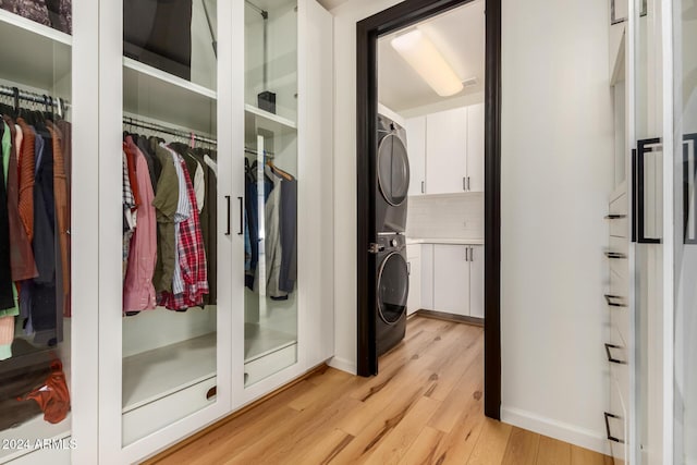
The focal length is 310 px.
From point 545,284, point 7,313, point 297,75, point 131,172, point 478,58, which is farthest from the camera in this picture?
point 478,58

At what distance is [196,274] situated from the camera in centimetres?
152

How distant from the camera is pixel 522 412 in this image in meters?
1.64

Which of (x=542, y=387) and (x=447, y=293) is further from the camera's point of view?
(x=447, y=293)

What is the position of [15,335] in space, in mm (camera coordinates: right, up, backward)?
(-1134, -353, -1072)

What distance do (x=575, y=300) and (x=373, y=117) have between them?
1581mm

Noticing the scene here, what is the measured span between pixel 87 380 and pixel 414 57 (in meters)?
3.04

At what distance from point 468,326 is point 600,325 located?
194cm

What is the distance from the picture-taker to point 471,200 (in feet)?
12.5

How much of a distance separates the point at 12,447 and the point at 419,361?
2.20 m

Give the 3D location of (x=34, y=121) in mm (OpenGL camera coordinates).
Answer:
(-1115, 394, -1116)

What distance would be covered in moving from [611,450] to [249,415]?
172cm

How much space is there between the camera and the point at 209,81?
1.60 m

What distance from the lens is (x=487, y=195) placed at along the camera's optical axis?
1.70 metres

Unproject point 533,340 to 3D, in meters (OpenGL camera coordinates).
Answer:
(0.95, -0.56, -1.62)

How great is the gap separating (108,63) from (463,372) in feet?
8.53

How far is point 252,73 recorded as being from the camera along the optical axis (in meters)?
1.79

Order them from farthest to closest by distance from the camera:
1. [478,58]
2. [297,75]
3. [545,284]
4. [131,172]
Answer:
[478,58] > [297,75] > [545,284] > [131,172]

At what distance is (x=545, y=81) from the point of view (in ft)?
5.18

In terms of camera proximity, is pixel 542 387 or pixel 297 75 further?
pixel 297 75

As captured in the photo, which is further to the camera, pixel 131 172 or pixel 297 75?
pixel 297 75

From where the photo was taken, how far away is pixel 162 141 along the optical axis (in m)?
1.51

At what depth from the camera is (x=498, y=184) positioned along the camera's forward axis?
5.49 ft
